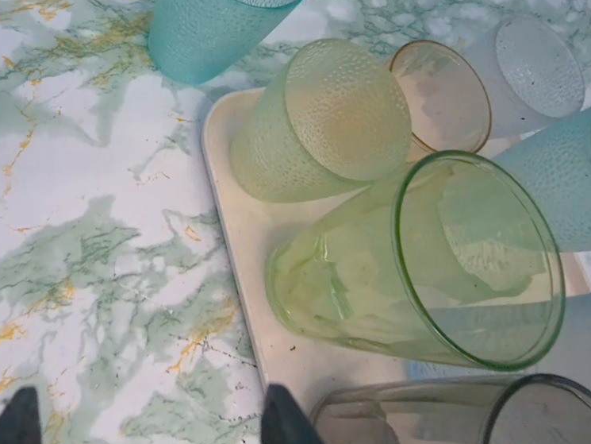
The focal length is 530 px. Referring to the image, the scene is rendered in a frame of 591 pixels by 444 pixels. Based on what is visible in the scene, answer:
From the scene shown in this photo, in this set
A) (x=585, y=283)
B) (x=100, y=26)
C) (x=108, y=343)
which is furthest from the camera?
(x=585, y=283)

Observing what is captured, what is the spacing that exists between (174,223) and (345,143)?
0.12 m

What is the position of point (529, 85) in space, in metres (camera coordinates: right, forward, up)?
(0.145, 0.391, 0.087)

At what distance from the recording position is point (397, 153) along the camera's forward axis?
30.0 cm

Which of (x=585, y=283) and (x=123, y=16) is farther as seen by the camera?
(x=585, y=283)

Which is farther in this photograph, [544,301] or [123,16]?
[123,16]

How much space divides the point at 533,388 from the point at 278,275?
0.442 feet

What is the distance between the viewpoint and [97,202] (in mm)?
316

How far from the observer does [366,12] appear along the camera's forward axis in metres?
0.46

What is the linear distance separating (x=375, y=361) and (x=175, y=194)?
0.16 meters

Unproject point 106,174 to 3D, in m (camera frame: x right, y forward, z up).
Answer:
(-0.117, 0.322, 0.027)

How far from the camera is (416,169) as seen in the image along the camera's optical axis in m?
0.25

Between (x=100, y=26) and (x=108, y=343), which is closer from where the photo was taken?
(x=108, y=343)

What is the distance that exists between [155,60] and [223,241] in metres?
0.12

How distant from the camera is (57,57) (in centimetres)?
31.8

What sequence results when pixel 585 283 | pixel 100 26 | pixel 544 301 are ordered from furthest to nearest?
1. pixel 585 283
2. pixel 100 26
3. pixel 544 301

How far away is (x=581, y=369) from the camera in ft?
0.93

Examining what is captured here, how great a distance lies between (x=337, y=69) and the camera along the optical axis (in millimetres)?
294

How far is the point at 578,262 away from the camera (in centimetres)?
49.4

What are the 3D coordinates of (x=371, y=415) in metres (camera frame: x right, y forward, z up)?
(0.031, 0.302, -0.084)

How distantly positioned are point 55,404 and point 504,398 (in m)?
0.21

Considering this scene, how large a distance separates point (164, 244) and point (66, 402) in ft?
0.33

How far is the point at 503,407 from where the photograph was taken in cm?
25.6
